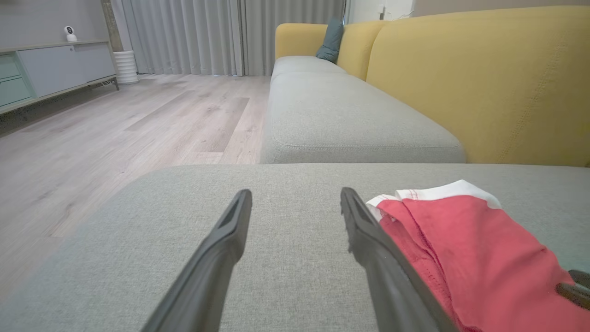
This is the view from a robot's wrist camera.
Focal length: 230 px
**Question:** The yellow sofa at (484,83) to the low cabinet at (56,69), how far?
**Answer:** Roughly 2.734 meters.

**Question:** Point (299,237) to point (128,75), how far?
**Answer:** Roughly 3.396 meters.

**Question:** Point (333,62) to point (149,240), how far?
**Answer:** Roughly 2.334 meters.

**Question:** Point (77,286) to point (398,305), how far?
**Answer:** Roughly 0.287 meters.

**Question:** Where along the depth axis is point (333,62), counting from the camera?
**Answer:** Depth: 2.185 meters.

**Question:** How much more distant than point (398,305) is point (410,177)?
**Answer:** It's 0.310 meters deeper.

